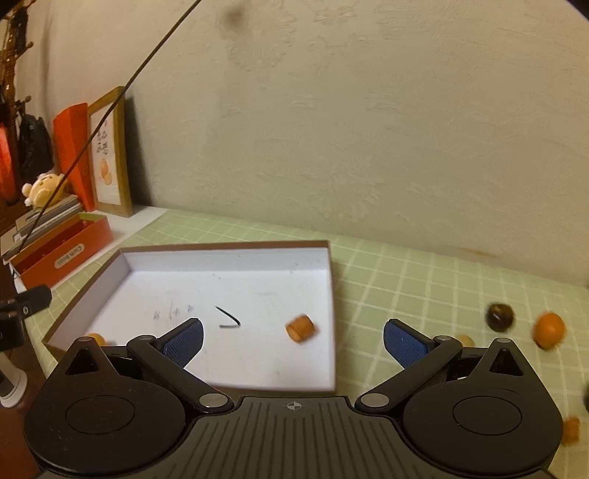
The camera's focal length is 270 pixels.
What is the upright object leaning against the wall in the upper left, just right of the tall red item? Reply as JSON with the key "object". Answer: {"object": "framed picture"}
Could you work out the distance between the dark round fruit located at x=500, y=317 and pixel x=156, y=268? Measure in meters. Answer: About 0.474 meters.
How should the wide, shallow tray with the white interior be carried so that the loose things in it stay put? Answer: Keep it level, supporting both sides
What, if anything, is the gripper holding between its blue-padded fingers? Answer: Nothing
